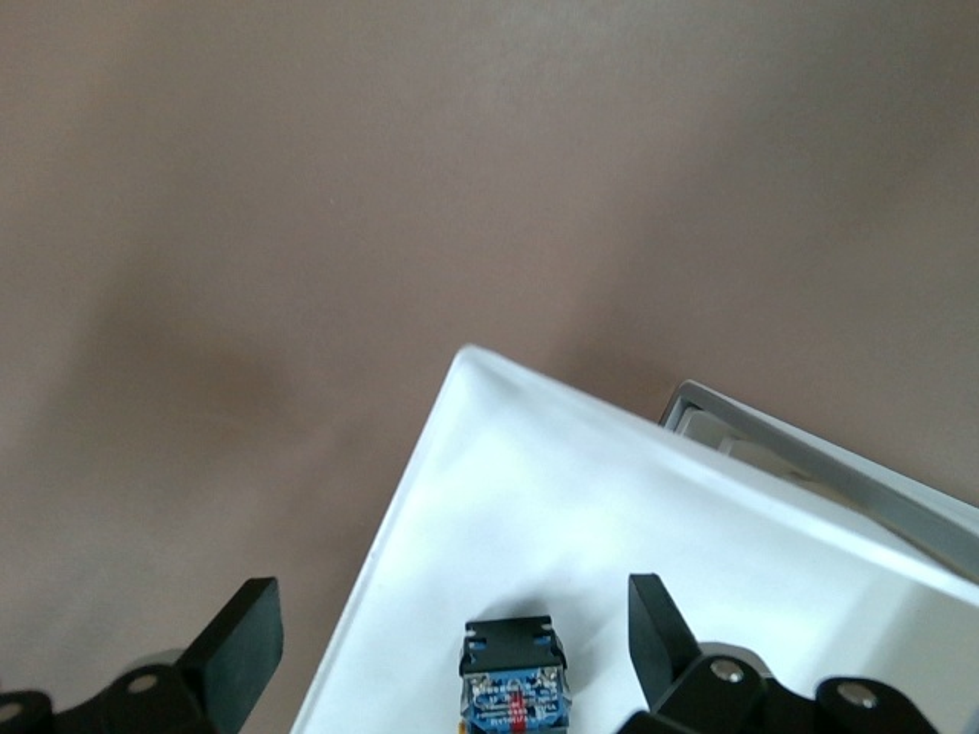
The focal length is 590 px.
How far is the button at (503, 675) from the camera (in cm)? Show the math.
Actual size: about 3.5 cm
Endpoints: (461, 675), (565, 675)
Apparent size = 565 - 461 = 104 px
Depth = focal length * actual size / apparent size = 590 * 3.5 / 104 = 19.9 cm
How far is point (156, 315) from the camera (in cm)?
40.0
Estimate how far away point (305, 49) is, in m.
0.371
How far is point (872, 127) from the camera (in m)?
0.393
